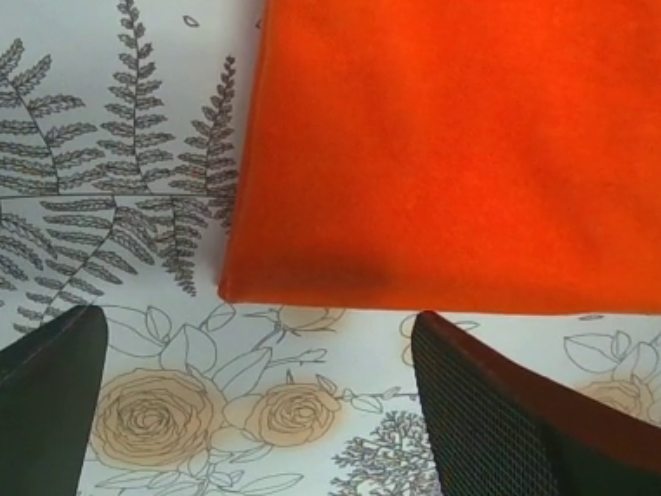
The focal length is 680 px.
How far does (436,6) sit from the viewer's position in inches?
5.25

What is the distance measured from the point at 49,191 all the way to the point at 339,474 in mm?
132

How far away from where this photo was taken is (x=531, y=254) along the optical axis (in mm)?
168

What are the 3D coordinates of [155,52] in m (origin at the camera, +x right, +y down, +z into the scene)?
(-0.036, -0.040, 0.136)

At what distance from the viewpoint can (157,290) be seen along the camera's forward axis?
0.167m

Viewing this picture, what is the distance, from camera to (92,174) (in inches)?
5.78

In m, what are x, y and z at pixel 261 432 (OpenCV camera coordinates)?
(-0.021, 0.055, 0.203)

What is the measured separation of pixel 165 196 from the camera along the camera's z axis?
0.506ft

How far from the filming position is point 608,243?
171 mm

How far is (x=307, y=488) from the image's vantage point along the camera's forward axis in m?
0.222

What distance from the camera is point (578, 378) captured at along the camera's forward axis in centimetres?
22.5

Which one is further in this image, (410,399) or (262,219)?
(410,399)

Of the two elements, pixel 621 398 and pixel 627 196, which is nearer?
pixel 627 196

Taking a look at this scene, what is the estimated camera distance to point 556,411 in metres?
0.092

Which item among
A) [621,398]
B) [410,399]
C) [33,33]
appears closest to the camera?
[33,33]

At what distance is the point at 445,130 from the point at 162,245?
70 mm

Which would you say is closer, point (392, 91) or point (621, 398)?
point (392, 91)

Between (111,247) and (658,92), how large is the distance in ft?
0.418

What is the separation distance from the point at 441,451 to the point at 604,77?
0.086 m

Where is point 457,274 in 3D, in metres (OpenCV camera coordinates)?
(0.030, 0.006, 0.169)

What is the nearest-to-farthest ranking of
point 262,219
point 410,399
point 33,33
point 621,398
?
1. point 33,33
2. point 262,219
3. point 410,399
4. point 621,398

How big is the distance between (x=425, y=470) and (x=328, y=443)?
40mm

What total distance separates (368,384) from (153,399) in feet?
0.205
